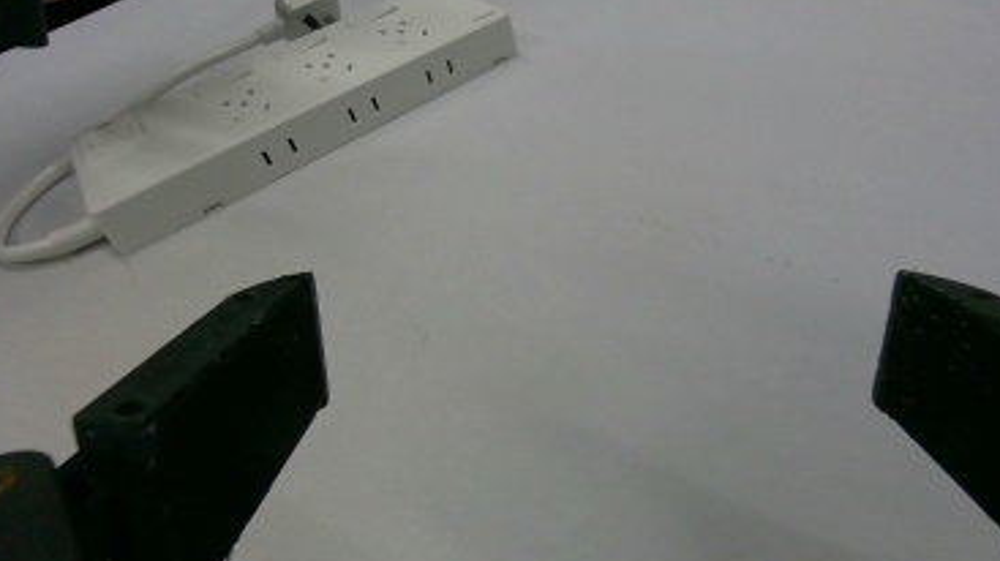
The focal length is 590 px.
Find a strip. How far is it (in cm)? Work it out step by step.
Location: (295, 91)
Edges: (85, 204), (487, 3)
Span in pixels = √((487 − 85)² + (204 − 3)²) = 449 px
Real span ≈ 20.9 cm
Depth = focal length × real span ÷ span in pixels = 590 × 20.9 ÷ 449 = 27.5 cm
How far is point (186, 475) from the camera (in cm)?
6.2
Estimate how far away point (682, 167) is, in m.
0.23
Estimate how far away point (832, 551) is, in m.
0.13
